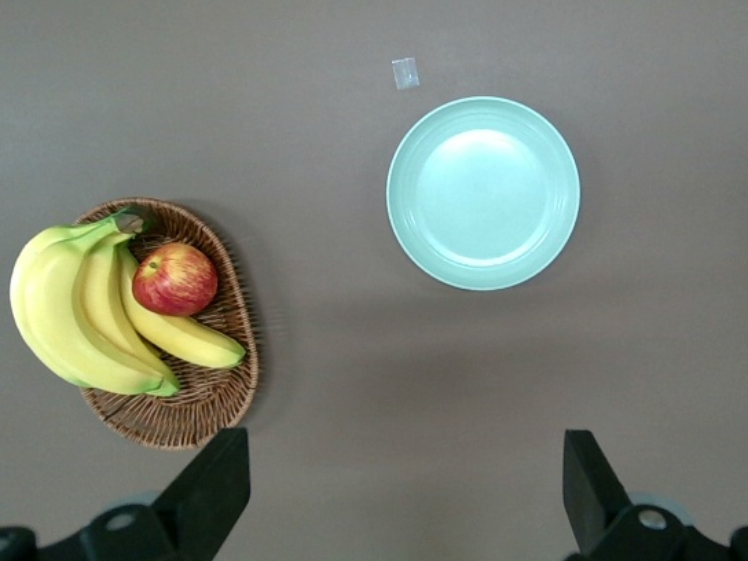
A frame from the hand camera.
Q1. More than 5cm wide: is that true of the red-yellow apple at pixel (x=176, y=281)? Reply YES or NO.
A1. YES

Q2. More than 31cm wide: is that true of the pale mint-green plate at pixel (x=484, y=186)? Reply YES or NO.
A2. NO

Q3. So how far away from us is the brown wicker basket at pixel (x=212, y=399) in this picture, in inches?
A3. 23.7in

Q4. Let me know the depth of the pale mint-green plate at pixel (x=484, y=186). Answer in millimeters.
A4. 562mm

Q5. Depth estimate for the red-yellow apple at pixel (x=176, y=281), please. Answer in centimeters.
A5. 52.9cm

